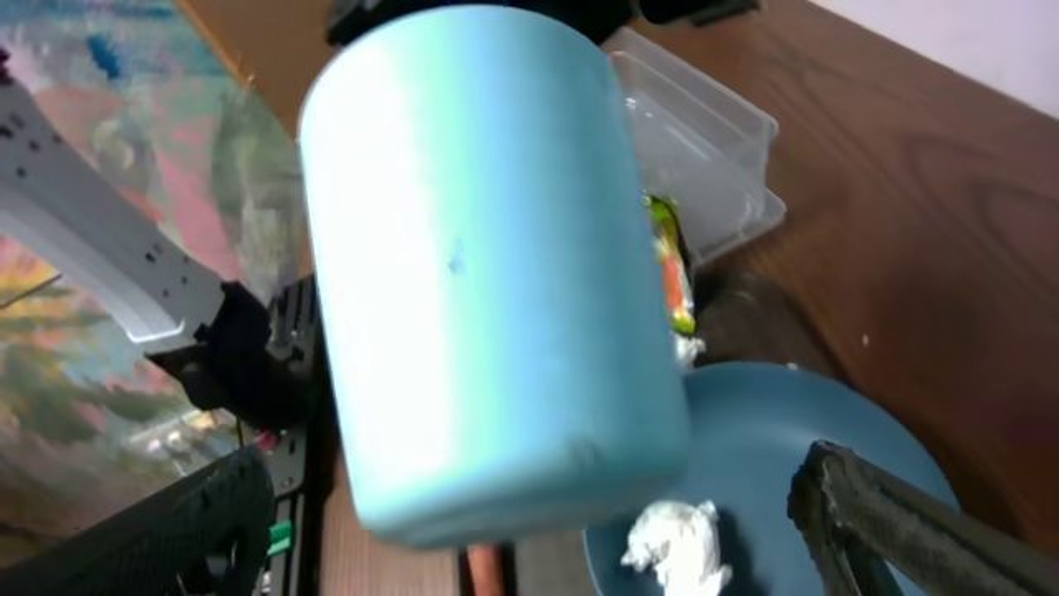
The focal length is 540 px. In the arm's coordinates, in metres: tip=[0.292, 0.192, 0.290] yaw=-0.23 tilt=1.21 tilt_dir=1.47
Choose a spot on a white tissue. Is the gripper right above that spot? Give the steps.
White tissue: at (674, 545)
Where the gripper would land: (523, 493)
Offset right in the picture ≈ 0.003 m
Offset up in the picture ≈ 0.074 m (as if seen from straight overhead; perspective puts the point's pixel below the landing spot)
Picture right, in the arm's axes = (cos(yaw), sin(yaw)) = (cos(-0.23), sin(-0.23)) = (0.974, -0.228)
Picture up, in the arm's axes = (-sin(yaw), cos(yaw)) = (0.228, 0.974)
Move = offset right × picture right + offset up × picture up = 0.003 × (0.974, -0.228) + 0.074 × (0.228, 0.974) = (0.020, 0.071) m
Target = tip + move = (0.292, 0.192) + (0.020, 0.071) = (0.312, 0.263) m
Distance to move = √(0.020² + 0.071²) = 0.074 m
Lined up (within 0.02 m)? 0.074 ≥ 0.02, so no
